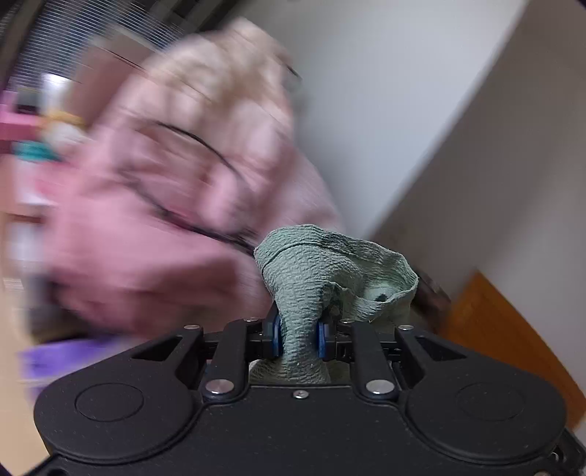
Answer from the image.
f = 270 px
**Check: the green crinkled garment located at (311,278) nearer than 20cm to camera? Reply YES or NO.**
YES

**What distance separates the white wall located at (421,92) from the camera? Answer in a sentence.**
The camera sees the white wall located at (421,92) at a depth of 56.8cm.

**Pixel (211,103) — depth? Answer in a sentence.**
The estimated depth of pixel (211,103) from the camera is 38.7cm.

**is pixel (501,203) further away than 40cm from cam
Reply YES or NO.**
YES

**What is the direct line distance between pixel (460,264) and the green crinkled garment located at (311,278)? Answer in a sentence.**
The distance of pixel (460,264) from the green crinkled garment located at (311,278) is about 135.1cm.

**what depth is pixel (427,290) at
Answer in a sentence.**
From where the picture was taken, pixel (427,290) is about 100.4cm away.

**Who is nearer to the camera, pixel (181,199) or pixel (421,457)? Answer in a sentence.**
Of pixel (181,199) and pixel (421,457), the lower depth value goes to pixel (421,457).

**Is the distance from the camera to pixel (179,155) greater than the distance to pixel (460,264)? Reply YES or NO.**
NO

